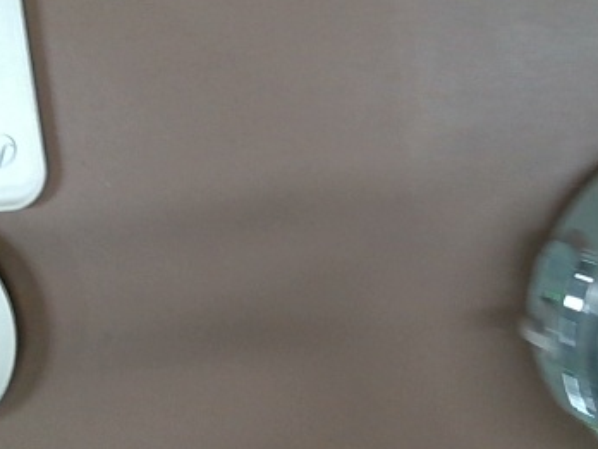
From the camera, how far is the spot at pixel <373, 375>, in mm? Its depth is about 534 mm.
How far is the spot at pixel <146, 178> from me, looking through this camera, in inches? 21.3 in from the camera.
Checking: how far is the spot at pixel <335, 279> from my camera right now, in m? 0.528 m, roughly.
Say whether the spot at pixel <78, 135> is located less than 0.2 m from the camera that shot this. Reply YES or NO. NO
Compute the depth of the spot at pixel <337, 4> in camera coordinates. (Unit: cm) 49.8 cm, roughly.
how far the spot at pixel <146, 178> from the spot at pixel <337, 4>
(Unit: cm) About 20.2 cm, straight-line.
